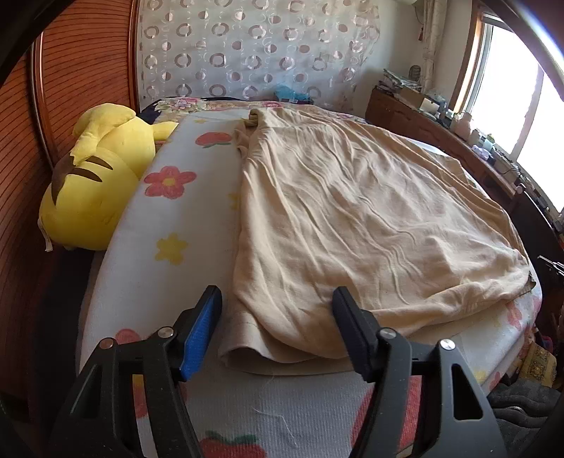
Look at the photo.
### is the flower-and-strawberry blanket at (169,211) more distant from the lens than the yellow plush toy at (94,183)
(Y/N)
N

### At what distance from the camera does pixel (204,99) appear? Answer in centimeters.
111.0 centimeters

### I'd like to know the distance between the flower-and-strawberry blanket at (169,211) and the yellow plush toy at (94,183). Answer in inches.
11.1 inches

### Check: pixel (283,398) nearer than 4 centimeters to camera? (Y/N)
N

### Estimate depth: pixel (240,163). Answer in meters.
0.221 meters

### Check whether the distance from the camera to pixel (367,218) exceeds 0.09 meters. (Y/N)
Y

